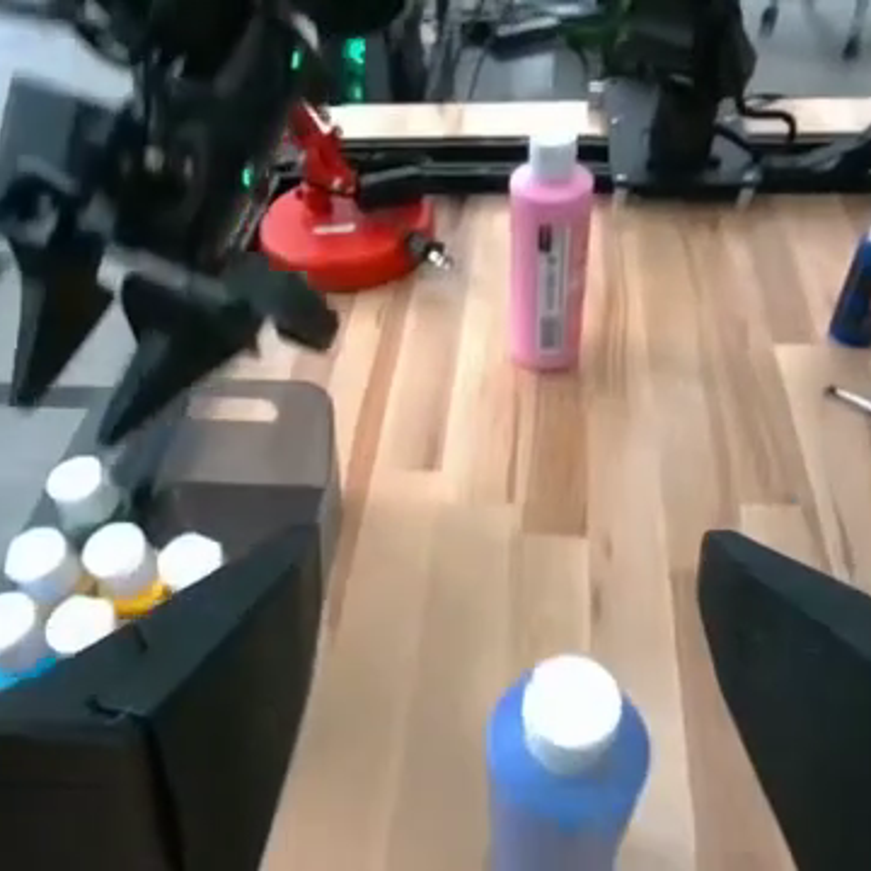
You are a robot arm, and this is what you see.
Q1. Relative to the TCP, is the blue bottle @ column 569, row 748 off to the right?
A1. Yes

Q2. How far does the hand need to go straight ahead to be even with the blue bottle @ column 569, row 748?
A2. 2.9 in from the fingertips.

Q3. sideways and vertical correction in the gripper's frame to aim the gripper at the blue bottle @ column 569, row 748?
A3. It's 0.9 in right and 3.7 in down in the gripper's frame.

